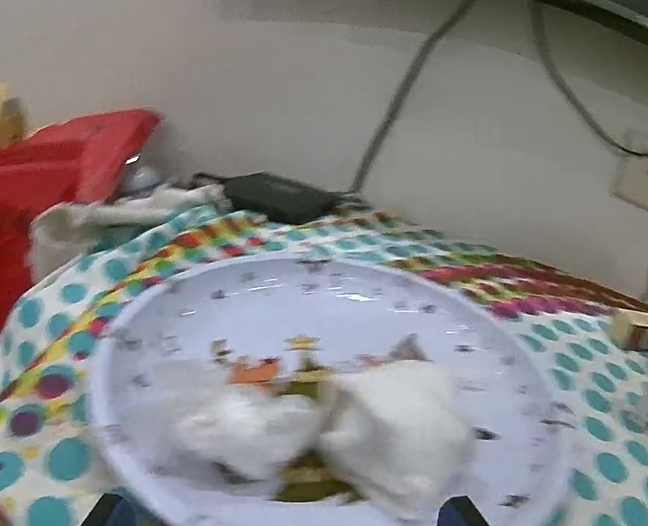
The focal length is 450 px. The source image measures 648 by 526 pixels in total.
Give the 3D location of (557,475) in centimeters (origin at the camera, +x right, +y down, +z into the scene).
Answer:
(10.7, 8.7, 16.4)

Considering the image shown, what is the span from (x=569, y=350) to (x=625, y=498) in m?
0.158

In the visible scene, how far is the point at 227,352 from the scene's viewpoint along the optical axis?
25.6 centimetres

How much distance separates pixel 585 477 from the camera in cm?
19.7

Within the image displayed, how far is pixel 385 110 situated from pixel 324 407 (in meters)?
0.428

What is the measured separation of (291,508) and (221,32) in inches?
22.15

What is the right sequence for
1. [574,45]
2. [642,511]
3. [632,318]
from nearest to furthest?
[642,511] < [632,318] < [574,45]

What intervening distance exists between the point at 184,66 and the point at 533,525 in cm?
62.1

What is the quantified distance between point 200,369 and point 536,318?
30.8cm

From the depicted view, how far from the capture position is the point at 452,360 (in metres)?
0.283

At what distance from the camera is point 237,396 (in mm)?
171

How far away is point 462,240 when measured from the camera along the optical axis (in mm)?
533

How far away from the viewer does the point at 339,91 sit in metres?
0.524

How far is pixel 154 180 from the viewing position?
0.565 metres

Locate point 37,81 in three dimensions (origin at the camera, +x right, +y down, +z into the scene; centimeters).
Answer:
(-46.6, -34.7, 61.3)

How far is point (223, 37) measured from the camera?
0.530 meters

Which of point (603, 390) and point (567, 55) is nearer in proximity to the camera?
point (603, 390)

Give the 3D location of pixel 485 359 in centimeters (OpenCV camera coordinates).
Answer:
(10.8, 5.9, 27.9)

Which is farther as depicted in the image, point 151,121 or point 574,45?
point 151,121

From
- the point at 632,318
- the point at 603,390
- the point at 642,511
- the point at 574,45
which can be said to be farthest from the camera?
the point at 574,45

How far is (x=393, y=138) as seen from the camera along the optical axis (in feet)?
1.728

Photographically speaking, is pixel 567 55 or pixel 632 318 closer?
pixel 632 318

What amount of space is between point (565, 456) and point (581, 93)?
0.438 metres
